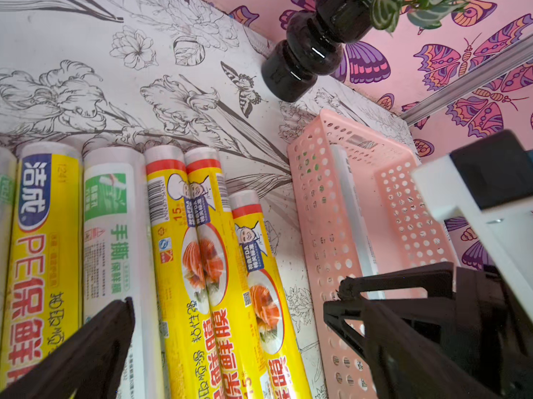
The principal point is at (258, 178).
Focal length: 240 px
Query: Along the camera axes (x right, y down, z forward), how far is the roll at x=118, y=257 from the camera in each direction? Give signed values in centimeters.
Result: (-9.2, 5.3, 17.3)
